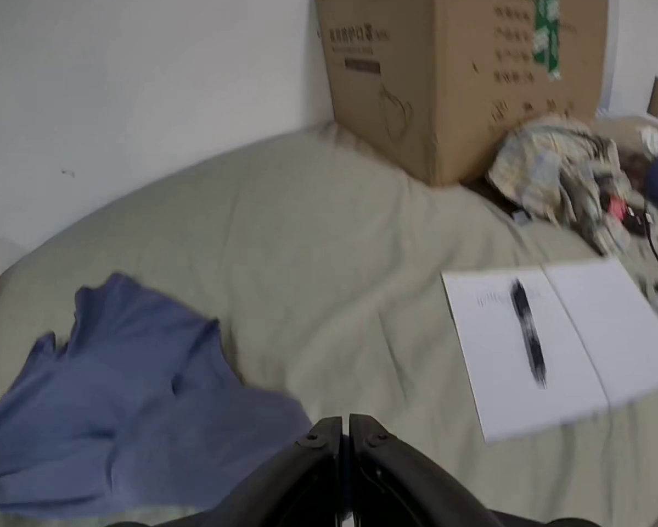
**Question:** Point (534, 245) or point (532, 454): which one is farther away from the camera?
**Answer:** point (534, 245)

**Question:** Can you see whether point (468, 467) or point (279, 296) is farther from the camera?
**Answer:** point (279, 296)

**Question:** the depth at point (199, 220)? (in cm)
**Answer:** 60.3 centimeters

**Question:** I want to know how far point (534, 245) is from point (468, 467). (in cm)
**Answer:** 32.3 centimeters

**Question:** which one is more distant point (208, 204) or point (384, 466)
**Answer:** point (208, 204)

